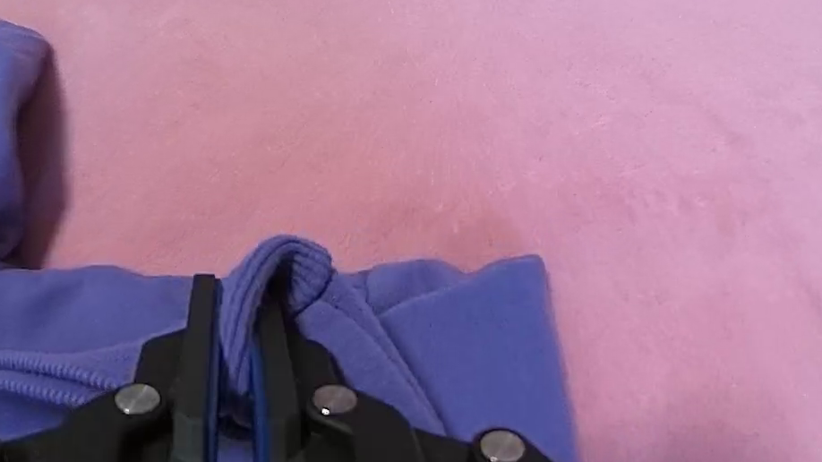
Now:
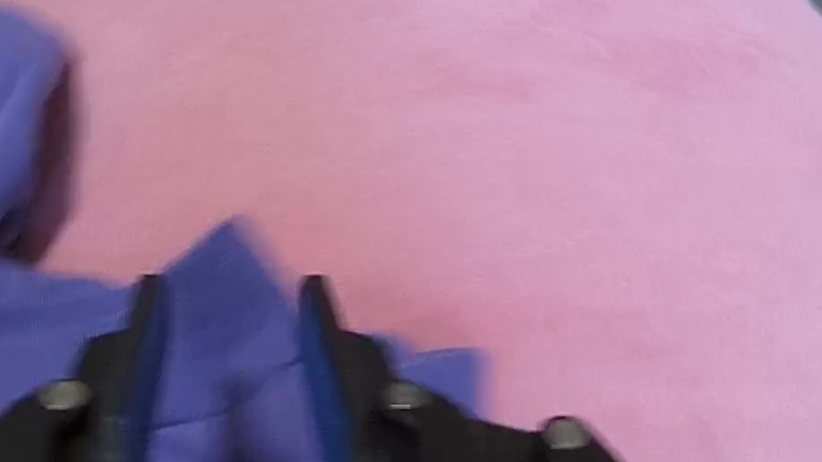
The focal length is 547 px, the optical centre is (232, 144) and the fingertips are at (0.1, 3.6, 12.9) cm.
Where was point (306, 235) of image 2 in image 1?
[314, 171]
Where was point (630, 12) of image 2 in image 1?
out of view
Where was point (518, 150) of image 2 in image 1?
[534, 24]
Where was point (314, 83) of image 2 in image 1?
[298, 11]
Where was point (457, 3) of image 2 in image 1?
out of view
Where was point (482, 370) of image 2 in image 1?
[549, 273]
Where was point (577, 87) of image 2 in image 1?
out of view
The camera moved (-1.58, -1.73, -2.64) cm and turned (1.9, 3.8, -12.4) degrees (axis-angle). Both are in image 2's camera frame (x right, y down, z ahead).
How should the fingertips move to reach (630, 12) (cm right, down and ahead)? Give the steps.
Match in image 1: out of view, so can't triangulate
Depth ≈ 23.4 cm
Right of the camera ≈ 21.8 cm
Down from the camera ≈ -7.2 cm
Offset = (right, down, depth) - fingertips = (21.8, -7.2, 23.4) - (0.1, 3.6, 12.9) = (21.7, -10.8, 10.5) cm
Is that point where the fingertips would close? no
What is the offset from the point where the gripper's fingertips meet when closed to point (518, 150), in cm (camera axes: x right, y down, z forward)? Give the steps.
Match in image 1: (534, 24)
Lens distortion: too large to triangulate
Depth ≈ 20.9 cm
Right of the camera ≈ 12.1 cm
Down from the camera ≈ 0.3 cm
Offset = (right, down, depth) - fingertips = (12.1, 0.3, 20.9) - (0.1, 3.6, 12.9) = (12.0, -3.3, 8.0) cm
Is that point where the fingertips would close? no
